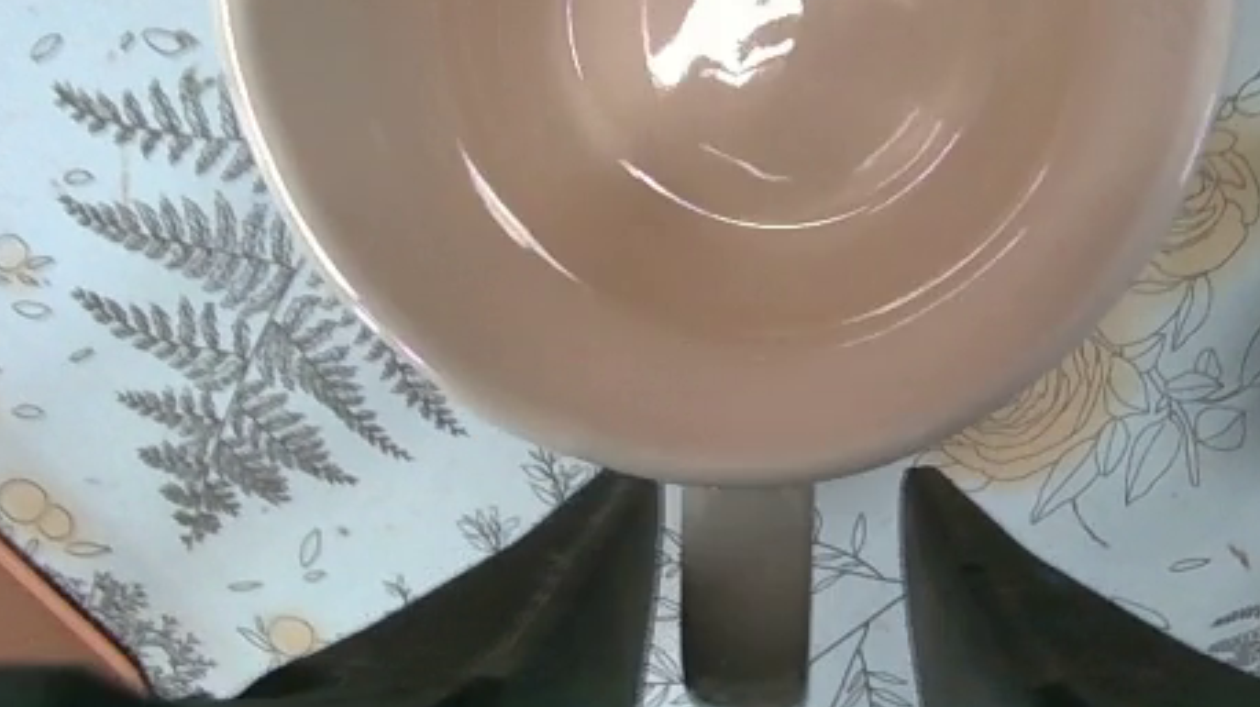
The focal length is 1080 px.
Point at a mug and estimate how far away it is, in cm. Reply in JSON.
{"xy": [727, 59], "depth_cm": 13.7}
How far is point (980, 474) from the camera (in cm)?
19.9
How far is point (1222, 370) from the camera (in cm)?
18.9
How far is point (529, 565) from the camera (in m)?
0.101
